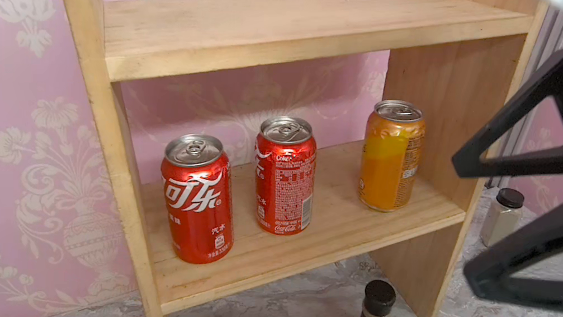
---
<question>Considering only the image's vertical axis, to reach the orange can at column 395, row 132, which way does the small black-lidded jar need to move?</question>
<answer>Up.</answer>
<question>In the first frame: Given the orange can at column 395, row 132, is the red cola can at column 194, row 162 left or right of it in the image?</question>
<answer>Left.</answer>
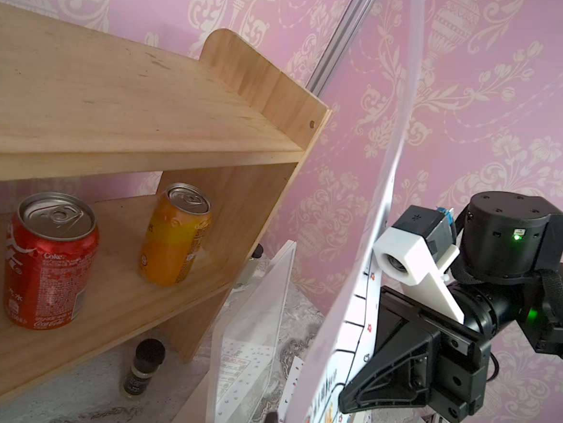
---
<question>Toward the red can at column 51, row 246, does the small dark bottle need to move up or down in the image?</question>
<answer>Up.</answer>
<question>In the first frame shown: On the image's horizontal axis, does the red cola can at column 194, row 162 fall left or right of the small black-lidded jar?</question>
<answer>Left.</answer>
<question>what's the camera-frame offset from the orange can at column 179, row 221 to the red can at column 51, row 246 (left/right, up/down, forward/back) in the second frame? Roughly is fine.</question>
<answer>3 inches to the left / 1 inch down / 4 inches back.</answer>
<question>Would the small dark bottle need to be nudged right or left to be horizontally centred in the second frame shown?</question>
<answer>Right.</answer>
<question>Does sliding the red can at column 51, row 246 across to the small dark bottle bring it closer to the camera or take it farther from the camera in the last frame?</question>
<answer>Farther.</answer>
